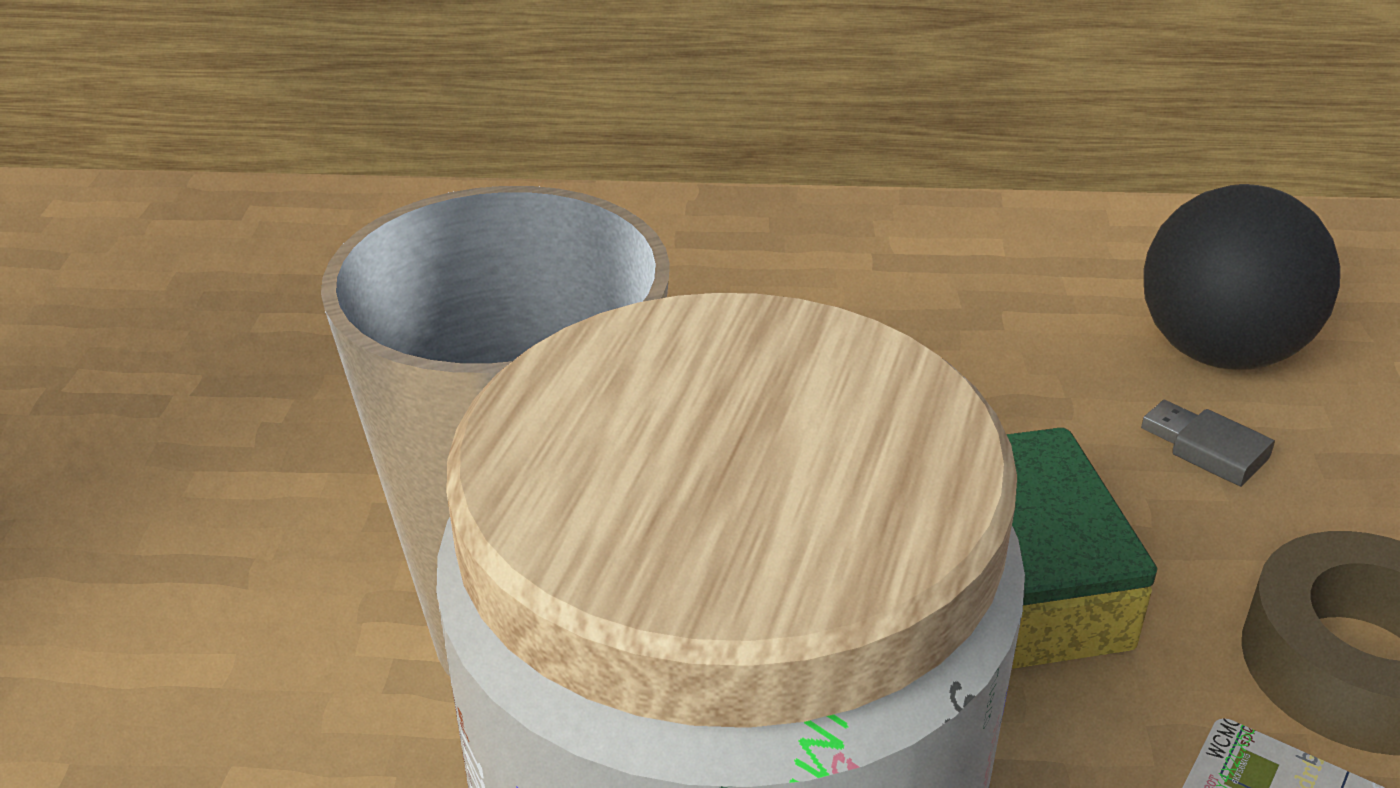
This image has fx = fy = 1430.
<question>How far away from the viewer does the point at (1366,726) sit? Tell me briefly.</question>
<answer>Roughly 0.327 meters.</answer>
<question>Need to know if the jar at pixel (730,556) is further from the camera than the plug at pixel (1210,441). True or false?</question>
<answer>false</answer>
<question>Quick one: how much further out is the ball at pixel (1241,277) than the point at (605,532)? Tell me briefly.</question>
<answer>Depth difference is 0.232 meters.</answer>
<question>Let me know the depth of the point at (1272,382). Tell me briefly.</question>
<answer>I'd say 0.445 meters.</answer>
